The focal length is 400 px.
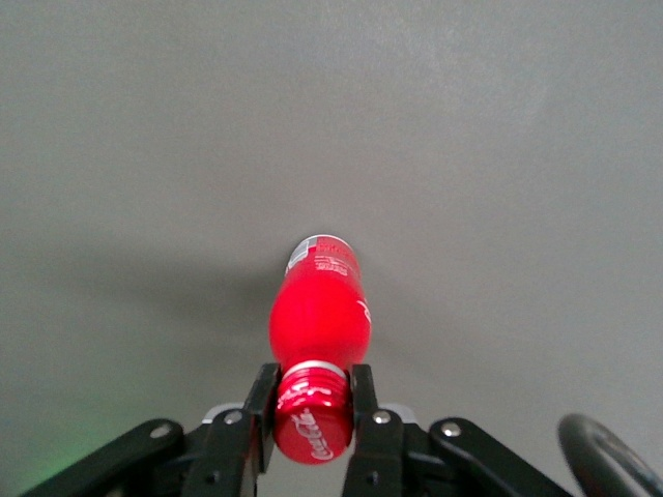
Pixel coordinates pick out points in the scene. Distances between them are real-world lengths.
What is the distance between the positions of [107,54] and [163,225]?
0.403ft

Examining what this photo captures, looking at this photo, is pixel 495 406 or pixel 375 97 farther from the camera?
pixel 495 406

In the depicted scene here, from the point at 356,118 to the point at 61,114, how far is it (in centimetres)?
21.0

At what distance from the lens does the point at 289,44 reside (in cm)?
27.9

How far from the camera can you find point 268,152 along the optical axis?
29.5 centimetres

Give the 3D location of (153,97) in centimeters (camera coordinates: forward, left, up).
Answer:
(28.1, 12.9, 10.8)

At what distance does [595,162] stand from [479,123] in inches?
3.97

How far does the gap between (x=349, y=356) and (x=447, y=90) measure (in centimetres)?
22.1

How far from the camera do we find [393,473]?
0.262 ft

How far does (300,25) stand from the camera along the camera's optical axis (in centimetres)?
27.6

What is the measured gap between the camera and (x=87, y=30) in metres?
0.268

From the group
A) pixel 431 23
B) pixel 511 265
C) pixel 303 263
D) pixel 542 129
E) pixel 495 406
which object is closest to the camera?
pixel 303 263

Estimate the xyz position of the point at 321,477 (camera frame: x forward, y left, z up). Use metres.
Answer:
(0.361, 0.013, -0.209)

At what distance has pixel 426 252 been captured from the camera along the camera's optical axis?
1.052 feet

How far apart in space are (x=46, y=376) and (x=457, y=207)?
35.9 centimetres

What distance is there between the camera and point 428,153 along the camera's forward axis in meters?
0.303

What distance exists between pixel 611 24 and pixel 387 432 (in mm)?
338

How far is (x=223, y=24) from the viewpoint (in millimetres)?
273

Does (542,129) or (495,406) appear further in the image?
(495,406)

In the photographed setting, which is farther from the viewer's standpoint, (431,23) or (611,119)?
(611,119)

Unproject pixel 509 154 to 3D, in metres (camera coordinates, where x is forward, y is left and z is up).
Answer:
(0.306, -0.133, 0.073)

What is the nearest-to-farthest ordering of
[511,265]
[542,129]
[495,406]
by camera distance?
1. [542,129]
2. [511,265]
3. [495,406]

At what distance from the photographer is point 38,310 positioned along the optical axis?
309mm
